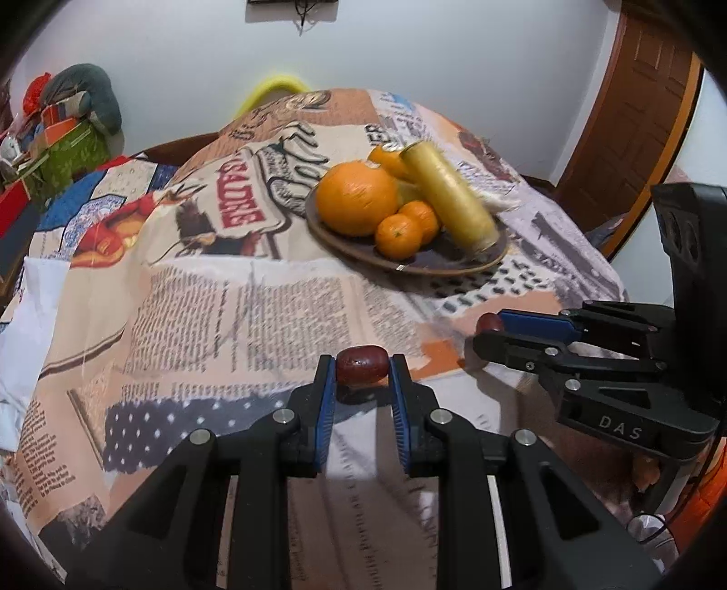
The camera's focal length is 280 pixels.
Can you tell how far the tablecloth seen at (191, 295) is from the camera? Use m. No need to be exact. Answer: 0.16 m
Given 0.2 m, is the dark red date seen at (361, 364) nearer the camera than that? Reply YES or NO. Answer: YES
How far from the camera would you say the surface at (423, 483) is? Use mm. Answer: 109 mm
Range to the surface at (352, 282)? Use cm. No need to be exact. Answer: 20 cm
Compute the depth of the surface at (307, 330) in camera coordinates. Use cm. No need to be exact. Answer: 17 cm
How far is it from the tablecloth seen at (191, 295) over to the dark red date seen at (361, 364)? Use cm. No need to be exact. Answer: 13 cm
